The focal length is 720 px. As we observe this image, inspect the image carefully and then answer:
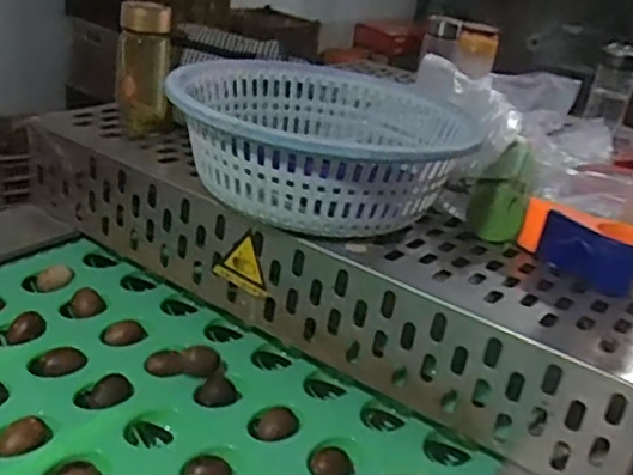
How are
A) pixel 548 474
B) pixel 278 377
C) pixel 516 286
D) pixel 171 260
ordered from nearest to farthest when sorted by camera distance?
pixel 548 474 → pixel 516 286 → pixel 278 377 → pixel 171 260

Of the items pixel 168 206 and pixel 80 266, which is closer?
pixel 168 206

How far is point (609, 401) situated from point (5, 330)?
2.296 feet

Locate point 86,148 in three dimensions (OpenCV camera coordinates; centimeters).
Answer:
(-32.7, -12.6, 102.5)

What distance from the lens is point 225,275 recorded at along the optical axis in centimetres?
92.1

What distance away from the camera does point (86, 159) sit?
1037mm

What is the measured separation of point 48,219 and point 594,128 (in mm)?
894

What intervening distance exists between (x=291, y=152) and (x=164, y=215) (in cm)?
29.7

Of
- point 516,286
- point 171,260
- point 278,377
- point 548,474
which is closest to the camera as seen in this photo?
point 548,474

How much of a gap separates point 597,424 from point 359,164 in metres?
0.34

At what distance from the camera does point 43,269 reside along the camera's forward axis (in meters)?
1.00

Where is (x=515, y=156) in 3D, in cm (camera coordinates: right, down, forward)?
(28.0, -11.5, 102.1)

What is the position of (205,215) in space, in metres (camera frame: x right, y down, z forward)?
(-0.141, -0.027, 0.913)

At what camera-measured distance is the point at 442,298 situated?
748 mm

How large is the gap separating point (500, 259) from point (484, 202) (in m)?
0.09

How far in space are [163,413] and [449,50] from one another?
88.6cm

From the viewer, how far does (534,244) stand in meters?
0.88

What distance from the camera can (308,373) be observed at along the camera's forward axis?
910mm

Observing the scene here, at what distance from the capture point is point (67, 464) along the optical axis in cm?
68.0

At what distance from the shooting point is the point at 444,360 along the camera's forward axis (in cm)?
75.8

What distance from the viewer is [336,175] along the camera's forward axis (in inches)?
29.71

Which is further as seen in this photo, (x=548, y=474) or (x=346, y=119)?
(x=346, y=119)
